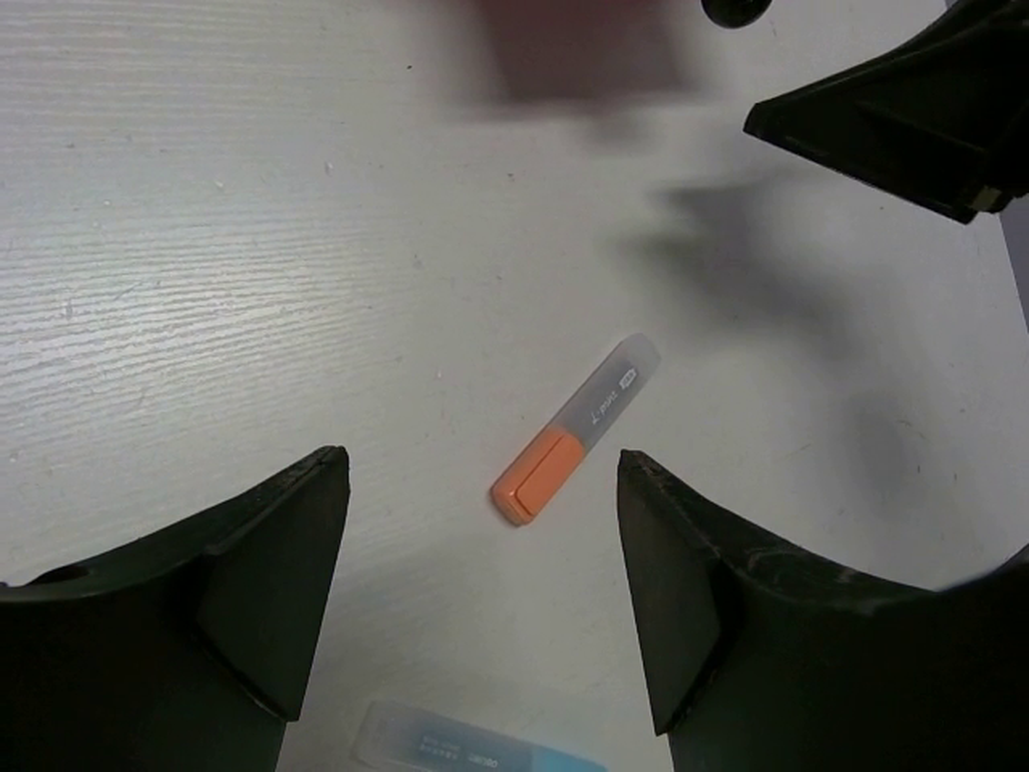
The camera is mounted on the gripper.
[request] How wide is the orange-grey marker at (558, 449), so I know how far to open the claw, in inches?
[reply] 0.9
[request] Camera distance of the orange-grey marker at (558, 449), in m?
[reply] 0.289
